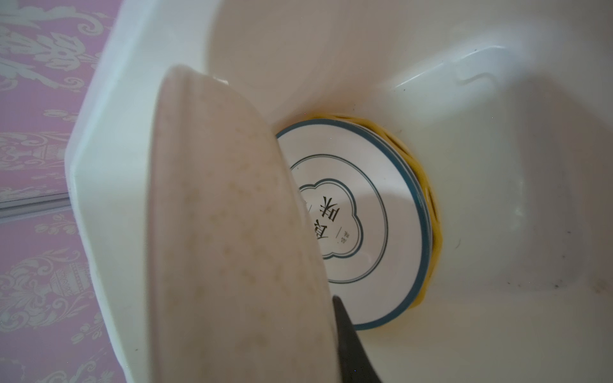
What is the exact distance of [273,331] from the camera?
2.66 inches

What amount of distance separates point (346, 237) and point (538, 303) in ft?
0.501

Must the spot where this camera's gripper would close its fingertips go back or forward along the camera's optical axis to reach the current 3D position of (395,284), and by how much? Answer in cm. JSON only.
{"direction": "forward", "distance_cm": 7.5}

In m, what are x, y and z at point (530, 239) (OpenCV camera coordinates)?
(0.166, 0.037, 0.161)

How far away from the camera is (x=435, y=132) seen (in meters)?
0.180

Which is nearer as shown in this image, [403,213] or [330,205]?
[403,213]

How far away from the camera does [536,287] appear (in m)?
0.165

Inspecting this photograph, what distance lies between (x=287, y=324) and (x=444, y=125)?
0.180 metres

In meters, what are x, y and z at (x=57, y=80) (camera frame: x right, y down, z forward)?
(-0.303, -0.119, 0.259)

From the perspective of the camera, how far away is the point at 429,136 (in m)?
0.183

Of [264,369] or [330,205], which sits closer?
[264,369]

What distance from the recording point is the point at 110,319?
0.168 m

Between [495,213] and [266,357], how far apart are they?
0.194 m

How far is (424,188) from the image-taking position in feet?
0.517

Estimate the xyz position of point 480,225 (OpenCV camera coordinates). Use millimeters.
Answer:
(140, 30, 176)

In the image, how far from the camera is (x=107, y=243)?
0.173 m

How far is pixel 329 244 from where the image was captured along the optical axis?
205 mm

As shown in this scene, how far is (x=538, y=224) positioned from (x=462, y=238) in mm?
48

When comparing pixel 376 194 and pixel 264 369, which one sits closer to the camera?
pixel 264 369

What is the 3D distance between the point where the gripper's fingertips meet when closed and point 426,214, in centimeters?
10.4

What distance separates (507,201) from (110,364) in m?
0.978

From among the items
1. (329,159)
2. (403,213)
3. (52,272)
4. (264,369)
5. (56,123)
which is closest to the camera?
(264,369)

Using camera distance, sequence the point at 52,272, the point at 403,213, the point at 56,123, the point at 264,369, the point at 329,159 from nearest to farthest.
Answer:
1. the point at 264,369
2. the point at 403,213
3. the point at 329,159
4. the point at 56,123
5. the point at 52,272

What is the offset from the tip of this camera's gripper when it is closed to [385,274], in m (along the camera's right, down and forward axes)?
(0.064, 0.016, 0.080)

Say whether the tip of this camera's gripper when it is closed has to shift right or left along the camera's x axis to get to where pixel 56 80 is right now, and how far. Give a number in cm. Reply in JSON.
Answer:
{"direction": "left", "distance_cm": 30.3}

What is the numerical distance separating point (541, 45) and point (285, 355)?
8.63 inches

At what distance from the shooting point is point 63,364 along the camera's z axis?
55.7 cm
